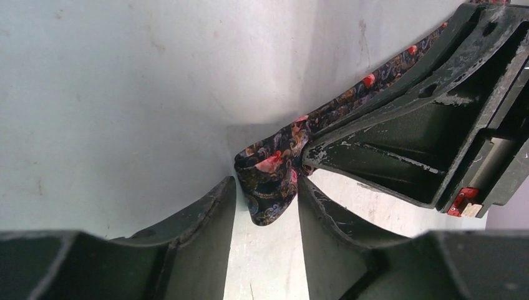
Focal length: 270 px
The fabric at pixel <269, 165> lies at roughly 6 in from the camera.
